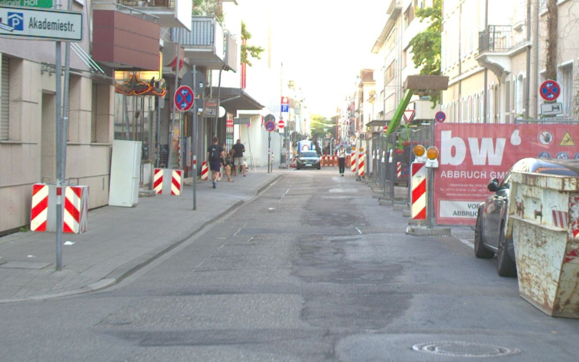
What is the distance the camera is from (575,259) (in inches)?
498

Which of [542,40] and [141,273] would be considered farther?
[542,40]

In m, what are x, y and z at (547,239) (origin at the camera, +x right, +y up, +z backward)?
(2.43, -0.55, -14.05)

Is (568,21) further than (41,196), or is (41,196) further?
(568,21)

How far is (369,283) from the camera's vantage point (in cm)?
1652

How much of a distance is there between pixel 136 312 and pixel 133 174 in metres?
20.7

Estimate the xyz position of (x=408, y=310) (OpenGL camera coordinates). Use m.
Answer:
(1.08, -1.16, -13.58)

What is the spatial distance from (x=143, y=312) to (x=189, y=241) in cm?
1074

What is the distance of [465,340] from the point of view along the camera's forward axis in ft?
37.3

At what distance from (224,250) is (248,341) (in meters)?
10.9

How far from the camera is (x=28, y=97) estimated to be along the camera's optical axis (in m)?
24.3

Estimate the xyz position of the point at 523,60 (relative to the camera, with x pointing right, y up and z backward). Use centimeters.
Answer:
(832, 423, -5298)

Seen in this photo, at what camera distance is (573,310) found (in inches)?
515

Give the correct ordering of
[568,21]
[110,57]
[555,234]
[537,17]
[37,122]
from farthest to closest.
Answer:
1. [537,17]
2. [568,21]
3. [110,57]
4. [37,122]
5. [555,234]

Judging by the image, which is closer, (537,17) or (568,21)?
(568,21)

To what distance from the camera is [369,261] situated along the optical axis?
19357 mm

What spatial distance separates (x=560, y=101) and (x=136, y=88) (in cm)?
1158

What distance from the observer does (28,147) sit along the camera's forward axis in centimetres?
2357

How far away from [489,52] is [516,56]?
41.2ft

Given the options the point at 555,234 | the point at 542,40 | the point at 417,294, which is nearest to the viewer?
the point at 555,234

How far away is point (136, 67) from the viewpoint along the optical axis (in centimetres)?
3448

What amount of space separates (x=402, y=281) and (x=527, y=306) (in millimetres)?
2661

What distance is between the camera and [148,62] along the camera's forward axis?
32.2 m
